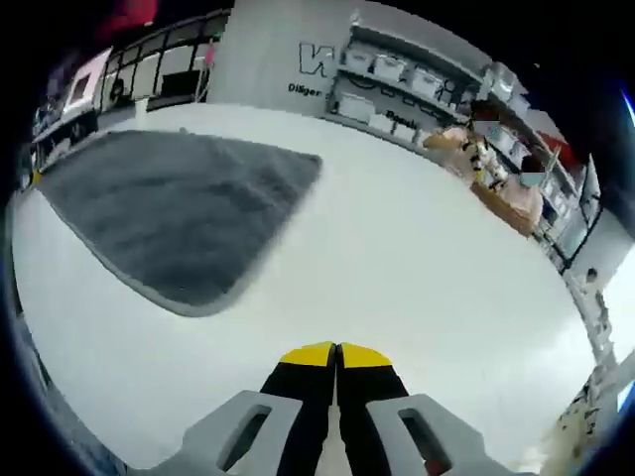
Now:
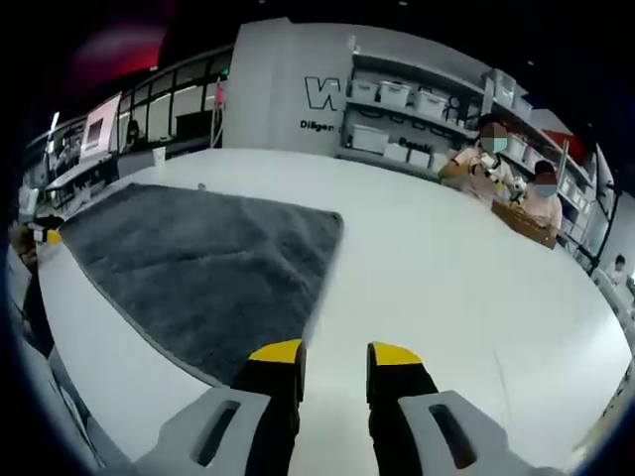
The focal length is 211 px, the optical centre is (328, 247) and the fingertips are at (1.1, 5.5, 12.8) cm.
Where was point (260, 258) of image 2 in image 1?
[229, 181]
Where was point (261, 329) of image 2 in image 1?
[216, 242]
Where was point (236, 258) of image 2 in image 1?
[204, 182]
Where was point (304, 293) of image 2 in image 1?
[269, 214]
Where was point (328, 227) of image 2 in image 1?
[306, 167]
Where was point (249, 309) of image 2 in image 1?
[208, 227]
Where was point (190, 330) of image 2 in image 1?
[147, 250]
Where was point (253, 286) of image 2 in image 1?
[216, 206]
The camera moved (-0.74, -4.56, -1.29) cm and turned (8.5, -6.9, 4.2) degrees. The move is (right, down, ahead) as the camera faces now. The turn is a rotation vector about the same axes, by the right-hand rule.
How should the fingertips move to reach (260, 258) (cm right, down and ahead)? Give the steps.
Match in image 1: (229, 181)
Lens distortion: too large to triangulate
Estimated depth ≈ 25.0 cm
Right of the camera ≈ -8.3 cm
Down from the camera ≈ 1.4 cm
From the fingertips = (right, down, depth) − fingertips = (-8.3, 1.4, 25.0) − (1.1, 5.5, 12.8) = (-9.4, -4.1, 12.2) cm
Between the fingers? no
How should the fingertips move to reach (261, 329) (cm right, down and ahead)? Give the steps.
Match in image 1: (216, 242)
Lens distortion: too large to triangulate
Estimated depth ≈ 16.7 cm
Right of the camera ≈ -5.8 cm
Down from the camera ≈ 7.2 cm
From the fingertips = (right, down, depth) − fingertips = (-5.8, 7.2, 16.7) − (1.1, 5.5, 12.8) = (-6.9, 1.7, 3.9) cm
Between the fingers? no
